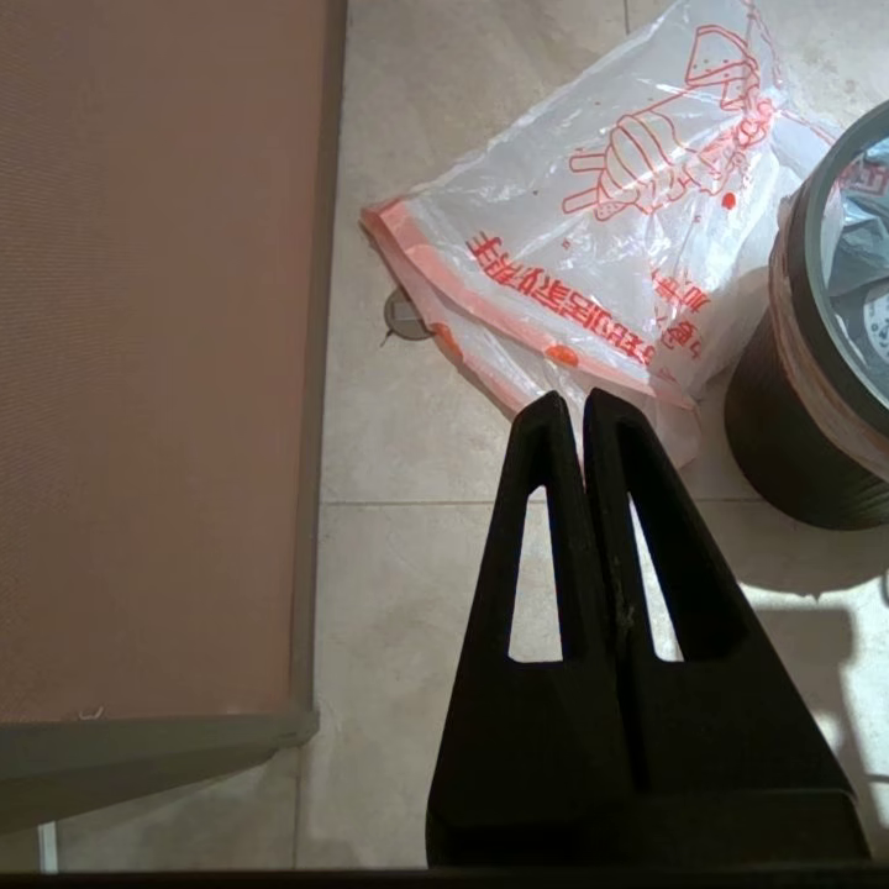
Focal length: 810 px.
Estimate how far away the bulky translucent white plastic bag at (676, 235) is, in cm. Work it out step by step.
True size ≈ 40.6 cm
Endpoints: (469, 373), (829, 134)
Size in the image = sqrt((829 - 469)^2 + (373 - 134)^2) = 432 px
Depth = focal length * true size / size in the image = 810 * 40.6 / 432 = 76.1 cm
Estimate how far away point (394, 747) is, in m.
0.626
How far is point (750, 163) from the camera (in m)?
0.748
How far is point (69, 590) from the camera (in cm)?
30.3
